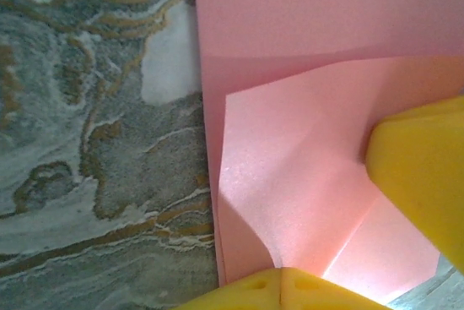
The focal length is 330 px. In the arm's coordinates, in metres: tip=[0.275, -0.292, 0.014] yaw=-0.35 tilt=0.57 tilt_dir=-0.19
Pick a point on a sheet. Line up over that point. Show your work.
Sheet: pixel (337, 61)
Where the gripper would land: (276, 285)
Error right in the picture ≈ 0.016 m
Error up in the picture ≈ 0.061 m
Picture right, in the arm's axes = (cos(yaw), sin(yaw)) = (cos(-0.35), sin(-0.35)) = (0.939, -0.343)
Picture up, in the arm's axes = (-sin(yaw), cos(yaw)) = (0.343, 0.939)
Move = error right * picture right + error up * picture up = 0.016 * (0.939, -0.343) + 0.061 * (0.343, 0.939) = (0.036, 0.052) m
Goal = tip + move = (0.275, -0.292) + (0.036, 0.052) = (0.311, -0.240) m
Length of the move = sqrt(0.036^2 + 0.052^2) = 0.063 m
Lined up before moving (within 0.02 m)? 0.063 >= 0.02, so no
